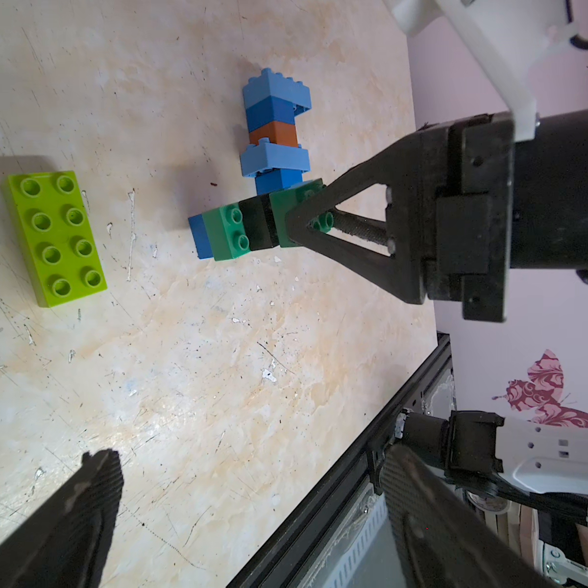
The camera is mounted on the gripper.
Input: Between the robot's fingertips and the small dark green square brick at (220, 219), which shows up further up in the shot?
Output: the small dark green square brick at (220, 219)
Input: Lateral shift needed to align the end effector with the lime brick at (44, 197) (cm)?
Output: left: 10.4 centimeters
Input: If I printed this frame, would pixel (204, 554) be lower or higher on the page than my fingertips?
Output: lower
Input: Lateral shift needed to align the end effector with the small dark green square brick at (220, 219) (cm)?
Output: left: 1.7 centimeters
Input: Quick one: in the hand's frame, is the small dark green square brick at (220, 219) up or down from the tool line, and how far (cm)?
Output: up: 2.9 centimeters
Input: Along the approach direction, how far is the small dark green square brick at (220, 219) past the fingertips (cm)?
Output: 13.6 centimeters
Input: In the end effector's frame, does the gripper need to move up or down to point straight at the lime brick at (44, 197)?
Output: up
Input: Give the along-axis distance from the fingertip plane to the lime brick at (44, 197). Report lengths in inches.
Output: 4.1 inches
